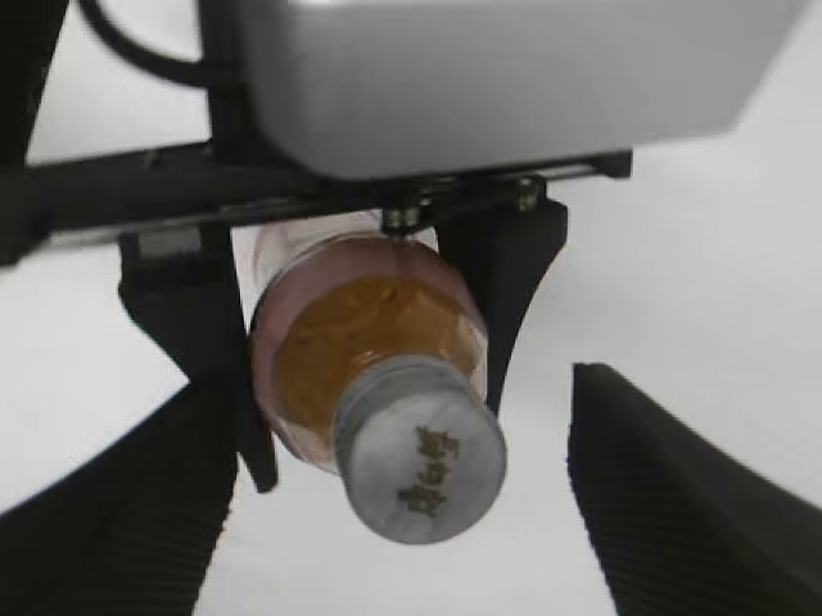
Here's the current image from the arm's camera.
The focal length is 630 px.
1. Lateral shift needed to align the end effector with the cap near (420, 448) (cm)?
Right: 0.2cm
